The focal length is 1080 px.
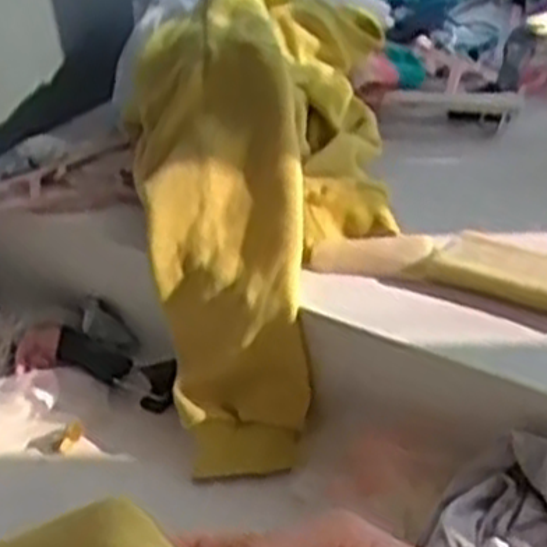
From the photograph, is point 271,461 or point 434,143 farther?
point 434,143

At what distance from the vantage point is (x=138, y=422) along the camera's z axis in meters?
0.795

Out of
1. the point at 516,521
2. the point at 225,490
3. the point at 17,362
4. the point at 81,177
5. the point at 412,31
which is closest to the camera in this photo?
the point at 516,521

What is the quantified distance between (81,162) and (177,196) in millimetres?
184

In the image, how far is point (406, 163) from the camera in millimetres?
1001

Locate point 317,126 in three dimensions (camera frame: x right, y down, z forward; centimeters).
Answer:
(3.5, -11.6, 87.7)

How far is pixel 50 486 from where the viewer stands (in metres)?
0.793

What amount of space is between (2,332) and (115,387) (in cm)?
12.1

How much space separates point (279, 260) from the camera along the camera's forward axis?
2.480 feet

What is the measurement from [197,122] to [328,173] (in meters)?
0.110

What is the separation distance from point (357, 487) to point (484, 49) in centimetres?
59.3

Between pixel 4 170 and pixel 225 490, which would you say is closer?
pixel 225 490

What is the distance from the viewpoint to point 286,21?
90.5cm

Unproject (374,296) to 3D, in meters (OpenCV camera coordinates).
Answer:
(0.068, 0.016, 0.730)

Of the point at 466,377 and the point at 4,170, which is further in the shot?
the point at 4,170

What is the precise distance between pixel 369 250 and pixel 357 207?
4.2 centimetres

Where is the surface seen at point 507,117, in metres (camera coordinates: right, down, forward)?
(0.198, -0.131, 0.938)

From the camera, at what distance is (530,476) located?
63.1 cm

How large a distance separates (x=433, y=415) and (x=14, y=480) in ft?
1.050

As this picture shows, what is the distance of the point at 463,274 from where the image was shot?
0.723m

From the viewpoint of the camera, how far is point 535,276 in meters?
0.710

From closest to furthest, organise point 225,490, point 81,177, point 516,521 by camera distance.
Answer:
1. point 516,521
2. point 225,490
3. point 81,177

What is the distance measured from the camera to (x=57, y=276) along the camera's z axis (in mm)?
909
